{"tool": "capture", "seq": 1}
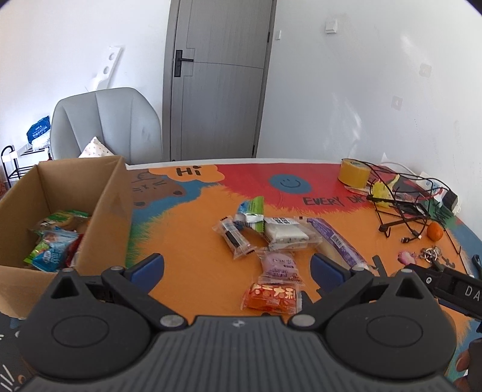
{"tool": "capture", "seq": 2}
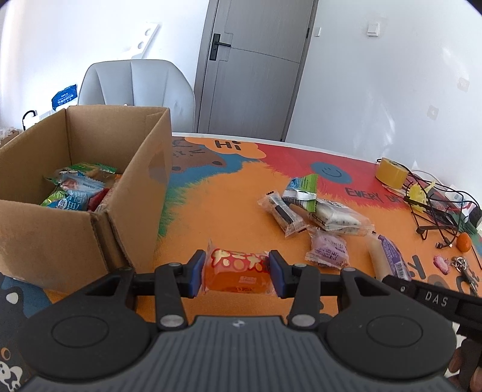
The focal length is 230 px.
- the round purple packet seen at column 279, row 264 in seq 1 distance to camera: 243 mm
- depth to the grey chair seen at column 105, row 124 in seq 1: 751 mm
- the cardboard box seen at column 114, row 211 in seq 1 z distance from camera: 211 mm
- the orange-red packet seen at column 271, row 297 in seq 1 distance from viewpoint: 207 mm
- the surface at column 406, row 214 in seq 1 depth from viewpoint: 424 mm
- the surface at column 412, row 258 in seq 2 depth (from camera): 249 mm
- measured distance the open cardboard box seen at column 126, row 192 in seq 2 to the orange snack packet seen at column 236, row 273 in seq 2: 78 mm
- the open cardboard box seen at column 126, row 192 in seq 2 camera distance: 115 mm
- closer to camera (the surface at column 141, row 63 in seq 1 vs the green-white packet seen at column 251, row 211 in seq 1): The green-white packet seen at column 251, row 211 in seq 1
